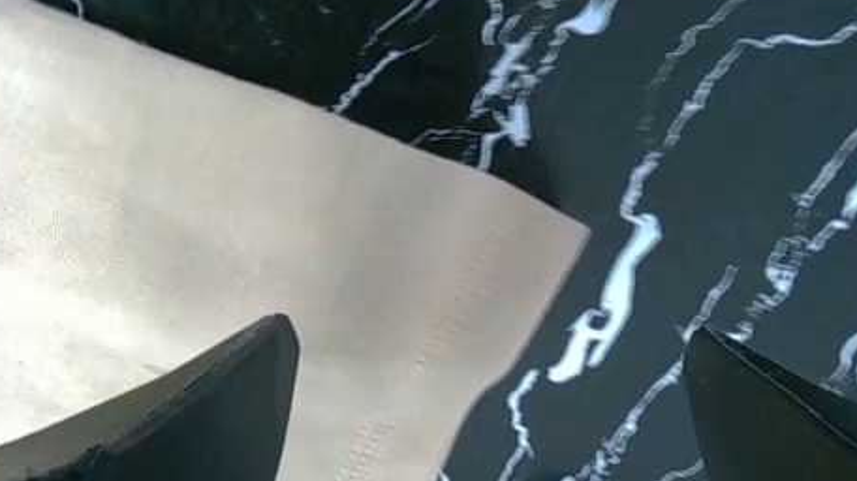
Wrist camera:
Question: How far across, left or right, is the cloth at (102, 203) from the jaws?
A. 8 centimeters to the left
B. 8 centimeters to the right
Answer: A.

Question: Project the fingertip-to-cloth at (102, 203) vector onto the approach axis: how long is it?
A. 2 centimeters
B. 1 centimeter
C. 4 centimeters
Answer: A.

